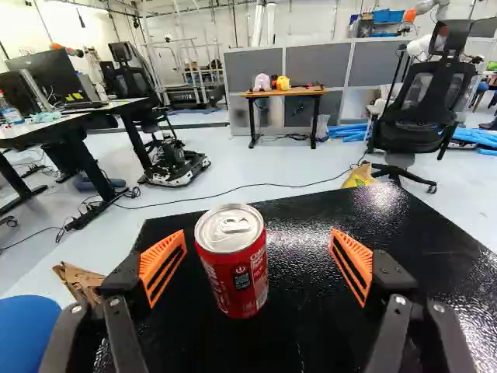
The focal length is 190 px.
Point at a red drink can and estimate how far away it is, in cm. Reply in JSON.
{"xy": [234, 268], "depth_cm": 14.0}
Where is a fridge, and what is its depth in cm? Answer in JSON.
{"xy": [311, 311], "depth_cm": 18.6}
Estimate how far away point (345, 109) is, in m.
2.760
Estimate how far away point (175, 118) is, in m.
4.342
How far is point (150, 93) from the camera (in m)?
2.081
